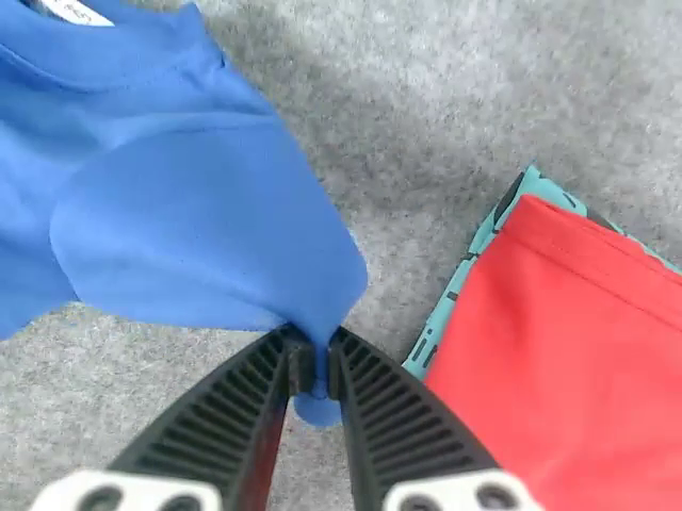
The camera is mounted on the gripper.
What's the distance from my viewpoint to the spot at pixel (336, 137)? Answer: Around 24.4 cm.
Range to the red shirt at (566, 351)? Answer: Around 21.4 cm.
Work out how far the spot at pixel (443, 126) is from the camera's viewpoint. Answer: Around 25.0 cm.
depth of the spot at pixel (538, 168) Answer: Around 26.3 cm.
